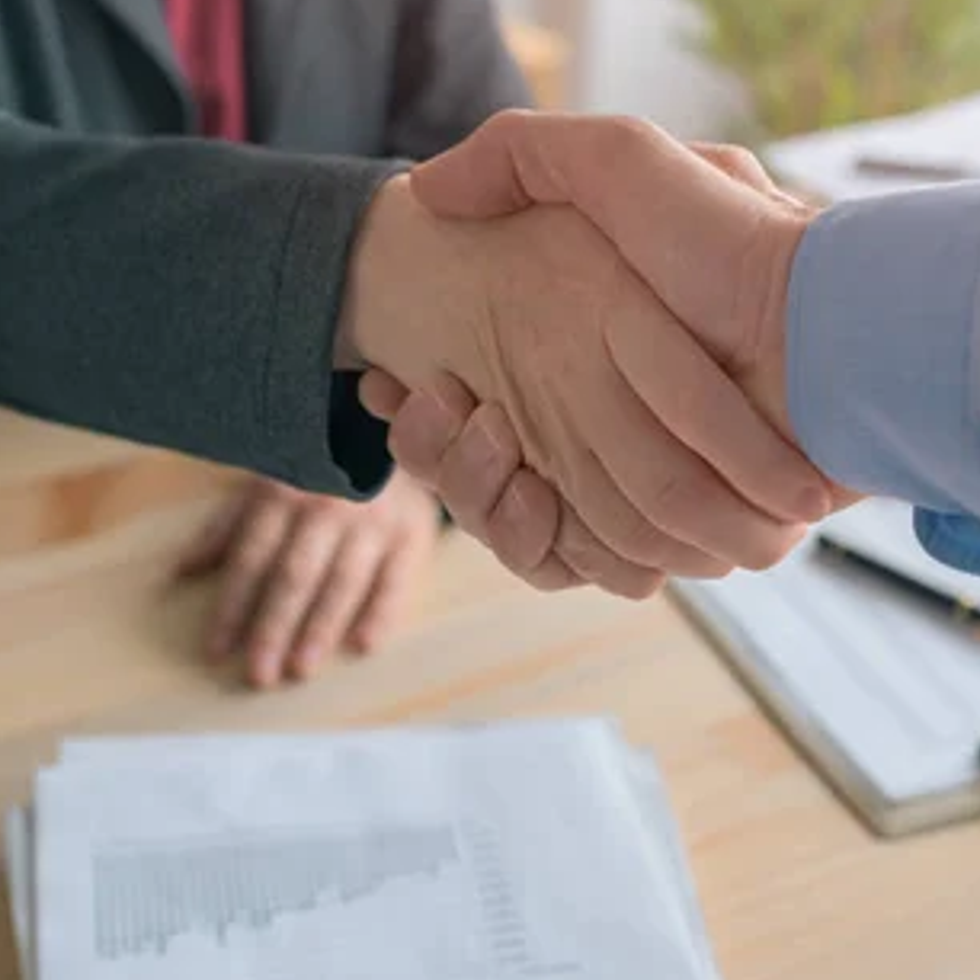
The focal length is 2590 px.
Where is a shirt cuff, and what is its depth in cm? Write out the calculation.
Location: (895, 344)
Endpoints: (888, 494), (901, 193)
Size in the image = sqrt((901 - 888)**2 + (494 - 193)**2) = 301 px
Actual size ~ 9.0 cm
Distance = focal length * actual size / size in the image = 2590 * 9.0 / 301 = 77.4 cm
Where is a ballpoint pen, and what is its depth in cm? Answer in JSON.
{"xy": [968, 616], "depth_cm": 98.4}
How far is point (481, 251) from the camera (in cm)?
89.4
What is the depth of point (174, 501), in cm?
108.2
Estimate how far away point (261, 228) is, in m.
0.873
